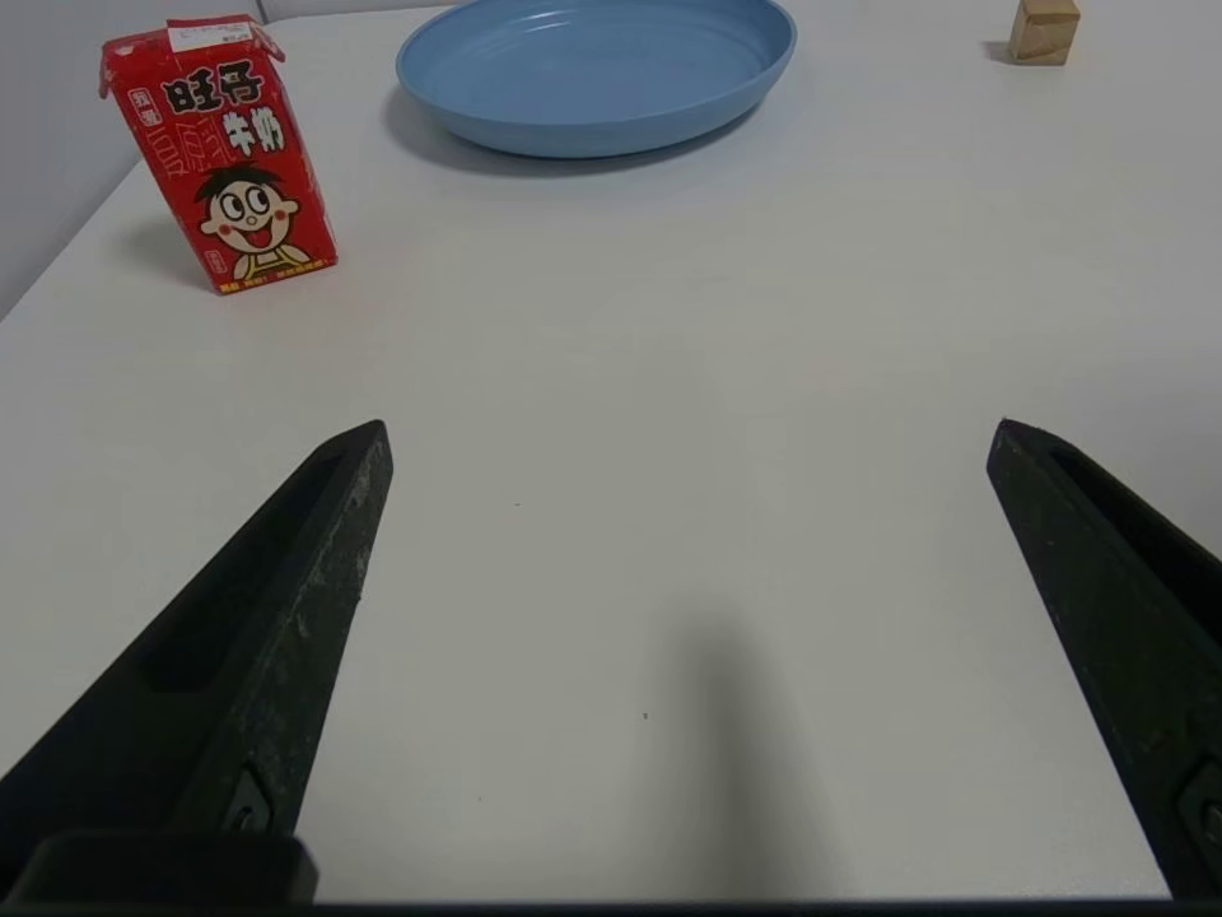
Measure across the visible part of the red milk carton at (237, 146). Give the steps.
True size ~ 5.2 cm
Endpoints: (151, 170), (299, 130)
Size in pixels = sqrt((299 - 151)**2 + (170 - 130)**2) = 153 px
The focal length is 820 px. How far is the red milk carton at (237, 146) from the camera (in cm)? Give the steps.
Distance = focal length * true size / size in pixels = 820 * 5.2 / 153 = 27.9 cm
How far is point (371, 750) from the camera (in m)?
0.19
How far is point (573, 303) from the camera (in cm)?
30.1
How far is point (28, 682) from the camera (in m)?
0.20
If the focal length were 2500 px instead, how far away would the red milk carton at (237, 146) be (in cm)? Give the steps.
Distance = focal length * true size / size in pixels = 2500 * 5.2 / 153 = 85.0 cm
